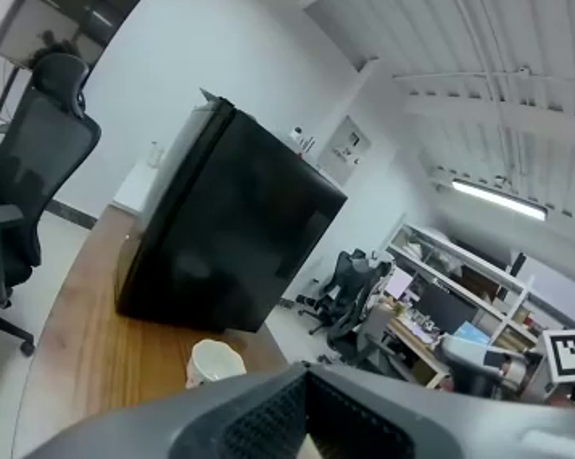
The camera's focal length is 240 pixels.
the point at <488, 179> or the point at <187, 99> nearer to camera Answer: The point at <187, 99>
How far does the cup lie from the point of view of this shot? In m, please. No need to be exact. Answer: 0.4 m
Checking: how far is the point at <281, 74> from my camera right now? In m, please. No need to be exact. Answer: 2.0 m
